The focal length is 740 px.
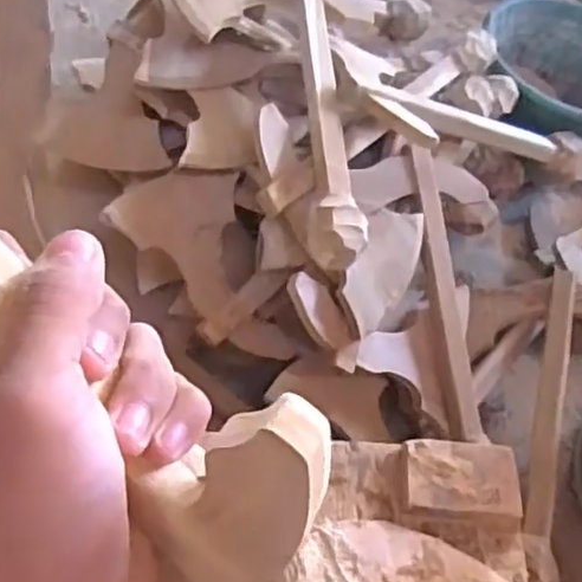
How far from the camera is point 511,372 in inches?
36.50

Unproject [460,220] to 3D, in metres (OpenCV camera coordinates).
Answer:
(0.210, -0.088, 0.905)

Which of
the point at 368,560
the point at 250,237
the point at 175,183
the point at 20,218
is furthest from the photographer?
the point at 20,218

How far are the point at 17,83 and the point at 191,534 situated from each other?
3.551 ft

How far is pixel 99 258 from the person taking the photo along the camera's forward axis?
0.800 ft

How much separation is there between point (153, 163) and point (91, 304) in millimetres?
668

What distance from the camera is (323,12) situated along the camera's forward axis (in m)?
0.790

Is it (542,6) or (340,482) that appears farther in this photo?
(542,6)

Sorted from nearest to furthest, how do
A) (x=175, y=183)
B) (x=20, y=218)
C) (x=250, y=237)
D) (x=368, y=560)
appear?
(x=368, y=560), (x=175, y=183), (x=250, y=237), (x=20, y=218)

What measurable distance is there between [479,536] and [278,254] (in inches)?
12.66

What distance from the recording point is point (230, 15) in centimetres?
75.1

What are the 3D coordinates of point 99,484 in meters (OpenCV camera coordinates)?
(-0.054, 0.054, 0.215)

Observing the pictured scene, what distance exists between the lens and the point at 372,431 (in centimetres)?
80.7

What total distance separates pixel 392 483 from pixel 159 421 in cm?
41.8

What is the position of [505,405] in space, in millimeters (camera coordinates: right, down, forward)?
(259, 136, 895)

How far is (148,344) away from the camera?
25.7 cm

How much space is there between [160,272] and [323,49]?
1.081ft

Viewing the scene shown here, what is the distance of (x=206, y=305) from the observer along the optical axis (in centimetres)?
76.9

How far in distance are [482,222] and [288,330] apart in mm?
277

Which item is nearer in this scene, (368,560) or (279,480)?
(279,480)

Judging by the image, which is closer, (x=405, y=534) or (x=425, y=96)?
(x=405, y=534)

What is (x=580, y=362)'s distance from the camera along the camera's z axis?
3.110 ft

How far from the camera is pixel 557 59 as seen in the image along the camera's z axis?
1056mm
